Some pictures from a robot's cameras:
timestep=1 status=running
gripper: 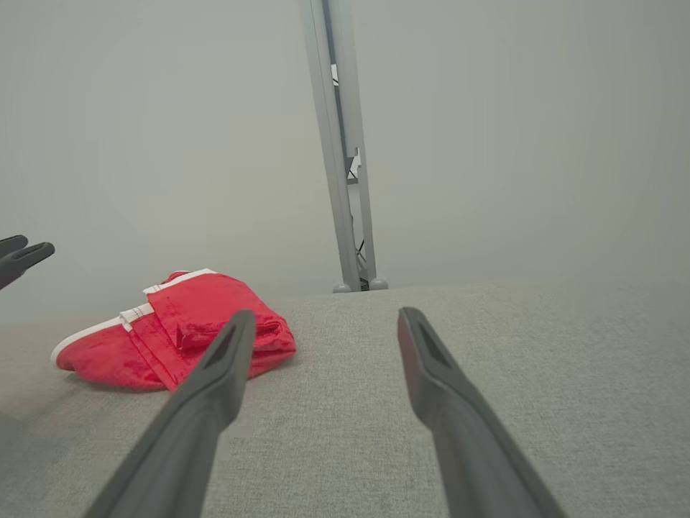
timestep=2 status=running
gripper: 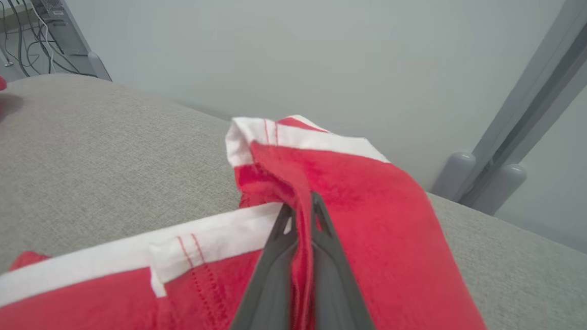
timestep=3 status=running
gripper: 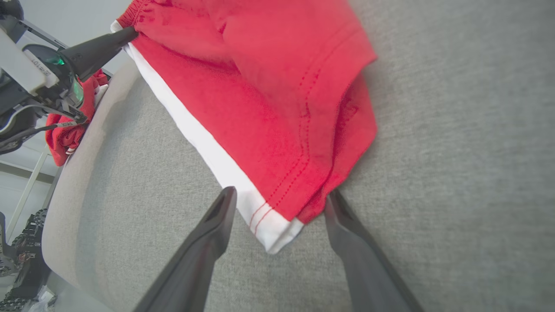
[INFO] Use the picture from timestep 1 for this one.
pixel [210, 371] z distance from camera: 7.9 centimetres
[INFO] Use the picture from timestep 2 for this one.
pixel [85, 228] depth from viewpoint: 16.7 centimetres
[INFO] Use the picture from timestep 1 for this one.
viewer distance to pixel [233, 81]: 58.8 centimetres
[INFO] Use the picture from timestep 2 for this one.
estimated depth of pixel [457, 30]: 29.0 centimetres
